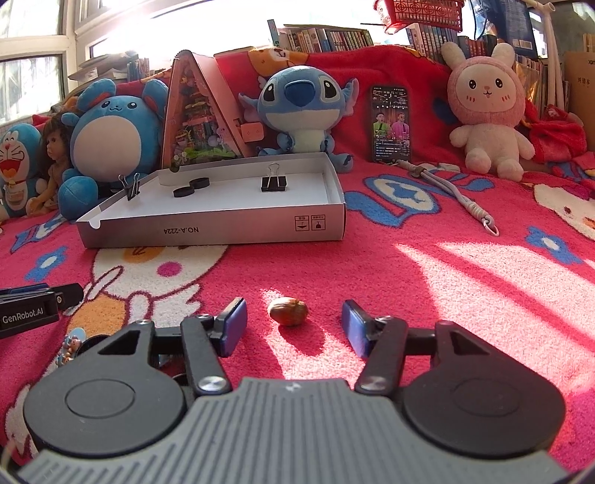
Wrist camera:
please estimate depth for the spot at pixel (x=242, y=201)
Measure in centimeters. Format: JSON
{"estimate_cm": 35.0}

Can you tell me which is farther away, the spot at pixel (x=443, y=336) or the spot at pixel (x=285, y=378)? Format: JSON
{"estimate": "spot at pixel (x=285, y=378)"}

Say the depth of the spot at pixel (x=512, y=317). Measure in centimeters. Format: JSON
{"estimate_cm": 13.5}

is the spot at pixel (x=308, y=240) further away than 12 cm from cam
Format: JSON
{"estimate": true}

So is the spot at pixel (x=437, y=129) further from the camera than 40 cm, would you say? Format: JSON
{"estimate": true}

How far do you reckon the spot at pixel (x=437, y=129) is from the spot at pixel (x=126, y=225) in centimeters? Format: JSON
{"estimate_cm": 56.2}

